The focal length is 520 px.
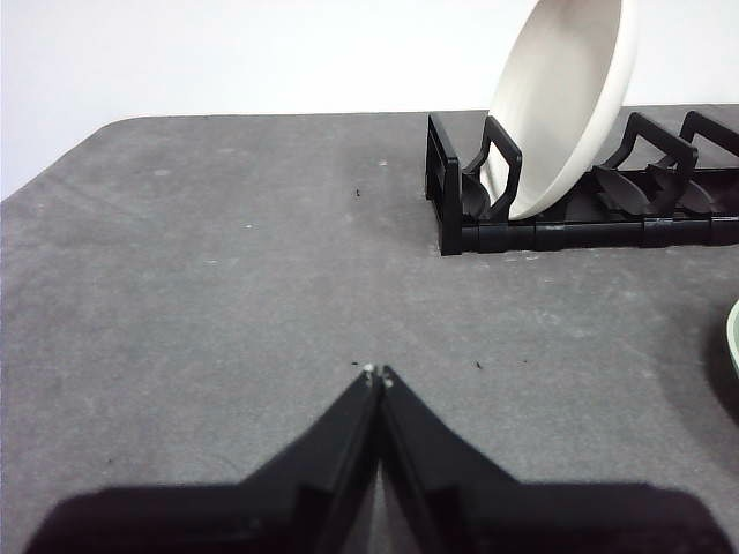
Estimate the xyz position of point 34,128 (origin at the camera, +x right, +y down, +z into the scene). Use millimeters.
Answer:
(-482, -210, 738)

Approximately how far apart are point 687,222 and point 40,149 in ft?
2.661

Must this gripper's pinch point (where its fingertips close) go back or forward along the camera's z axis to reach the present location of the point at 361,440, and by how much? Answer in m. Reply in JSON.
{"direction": "back", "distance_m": 0.034}

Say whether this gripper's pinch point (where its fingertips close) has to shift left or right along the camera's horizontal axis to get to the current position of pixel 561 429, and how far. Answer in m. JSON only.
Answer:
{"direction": "right", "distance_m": 0.093}

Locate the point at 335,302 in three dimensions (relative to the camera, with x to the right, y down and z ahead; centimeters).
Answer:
(-2.9, 1.7, 36.0)

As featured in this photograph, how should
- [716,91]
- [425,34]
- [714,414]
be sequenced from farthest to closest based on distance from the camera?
[716,91]
[425,34]
[714,414]

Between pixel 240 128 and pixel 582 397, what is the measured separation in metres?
0.561

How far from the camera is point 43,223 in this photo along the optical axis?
46.7cm

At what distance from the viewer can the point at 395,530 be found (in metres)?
0.103

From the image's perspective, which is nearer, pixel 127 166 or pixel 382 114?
pixel 127 166

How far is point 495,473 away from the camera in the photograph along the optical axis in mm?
82

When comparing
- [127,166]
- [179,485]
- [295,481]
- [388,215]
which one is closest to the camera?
[295,481]

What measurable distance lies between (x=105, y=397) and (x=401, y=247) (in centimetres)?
23.2

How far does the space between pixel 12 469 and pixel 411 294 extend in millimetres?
244

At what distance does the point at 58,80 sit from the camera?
27.87 inches

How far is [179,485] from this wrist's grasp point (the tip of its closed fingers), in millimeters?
159

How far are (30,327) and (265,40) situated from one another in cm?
50.1

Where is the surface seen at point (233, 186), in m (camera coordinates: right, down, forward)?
(-0.146, -0.093, 0.532)

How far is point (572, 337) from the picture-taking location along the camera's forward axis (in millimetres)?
325

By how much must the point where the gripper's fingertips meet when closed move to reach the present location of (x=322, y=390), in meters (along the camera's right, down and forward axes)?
(-0.031, 0.036, 0.158)

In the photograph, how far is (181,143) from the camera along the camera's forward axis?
64.3 centimetres

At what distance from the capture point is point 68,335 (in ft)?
1.098

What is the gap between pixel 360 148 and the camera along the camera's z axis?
62.0 cm

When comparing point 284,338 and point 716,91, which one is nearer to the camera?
point 284,338

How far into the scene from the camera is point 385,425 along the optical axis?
0.105 m

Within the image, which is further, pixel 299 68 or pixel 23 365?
pixel 299 68

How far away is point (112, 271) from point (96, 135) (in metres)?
0.369
